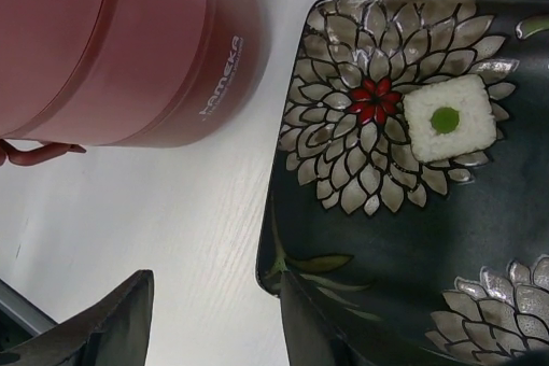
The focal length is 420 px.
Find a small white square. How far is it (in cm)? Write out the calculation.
Pixel: (454, 104)
Opposite edges: (440, 83), (458, 155)
Size in pixels = √((458 − 440)² + (155 − 83)²) = 74 px
Actual size ≈ 3.9 cm
Distance from the camera = focal length × actual size / size in pixels = 420 × 3.9 / 74 = 22.1 cm
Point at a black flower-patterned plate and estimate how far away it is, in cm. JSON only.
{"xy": [433, 250], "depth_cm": 25.3}
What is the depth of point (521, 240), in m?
0.23
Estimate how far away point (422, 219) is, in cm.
25.4
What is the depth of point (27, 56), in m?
0.14
